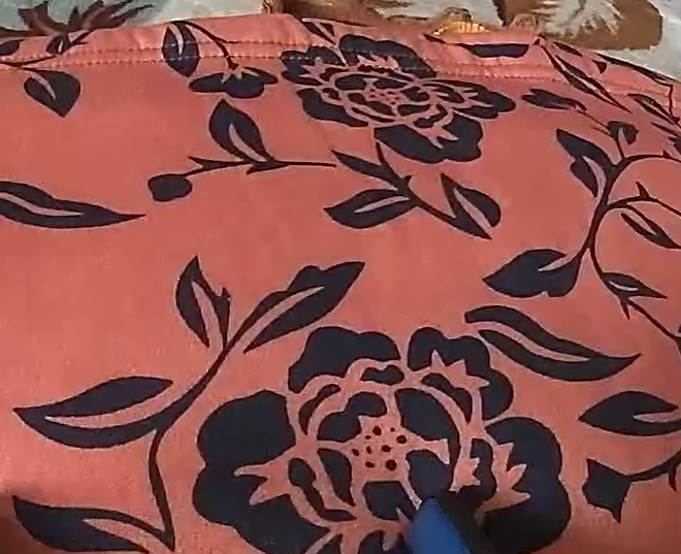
Checking: how far is the spot at (294, 529) from the orange floral garment at (248, 293)? Round it. Say it as you would aloud.
six centimetres
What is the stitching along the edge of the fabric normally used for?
Stitching is normally used to hold layers of fabric together.
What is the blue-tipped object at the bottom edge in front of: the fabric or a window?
Fabric
what is distance of the orange floral garment at (248, 293) to the camera
Round it. Say it as you would aloud.
fifteen centimetres
distance from camera to the spot at (509, 516)? Round it. Say it as you would aloud.
twelve centimetres
How far does the camera sit from the spot at (289, 378)? Round it. Say it as you would aloud.
thirteen centimetres
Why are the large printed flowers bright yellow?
The large printed flowers aren't bright yellow; they are dark navy or black.
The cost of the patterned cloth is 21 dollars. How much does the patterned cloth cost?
The patterned cloth costs 21 dollars.
